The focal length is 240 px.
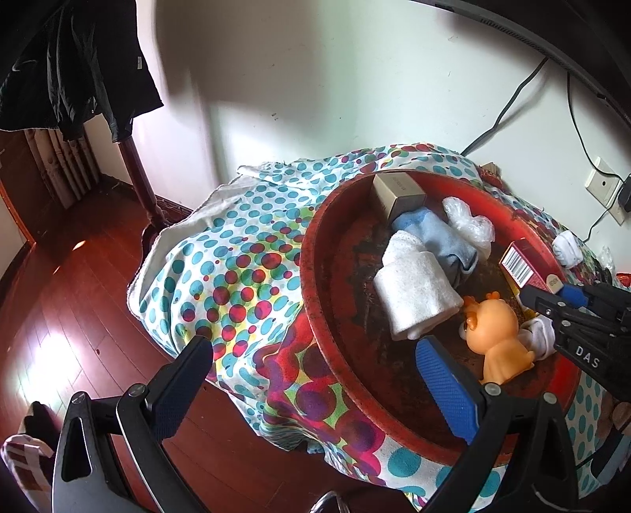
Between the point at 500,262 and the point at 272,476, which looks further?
the point at 272,476

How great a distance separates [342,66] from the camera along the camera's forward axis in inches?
14.38

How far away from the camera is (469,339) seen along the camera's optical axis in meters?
0.157

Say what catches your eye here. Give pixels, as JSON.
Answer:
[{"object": "red box", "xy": [524, 264]}]

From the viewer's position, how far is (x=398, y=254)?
0.565ft

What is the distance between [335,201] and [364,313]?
0.355 ft

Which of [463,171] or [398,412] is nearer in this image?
[398,412]

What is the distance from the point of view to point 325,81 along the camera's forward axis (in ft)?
1.326

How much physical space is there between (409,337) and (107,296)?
4.008 feet

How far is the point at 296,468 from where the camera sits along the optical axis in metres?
0.521

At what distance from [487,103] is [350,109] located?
0.286 metres

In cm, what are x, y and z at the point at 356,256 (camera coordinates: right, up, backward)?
(4.0, 1.1, -22.9)

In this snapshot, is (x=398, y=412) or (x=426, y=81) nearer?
(x=398, y=412)

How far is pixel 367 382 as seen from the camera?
0.156 metres

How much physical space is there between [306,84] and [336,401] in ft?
1.872

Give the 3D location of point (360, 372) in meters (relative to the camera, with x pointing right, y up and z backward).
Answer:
(0.033, -0.074, -0.161)

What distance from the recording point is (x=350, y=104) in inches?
16.71

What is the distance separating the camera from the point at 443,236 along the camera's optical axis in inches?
7.45
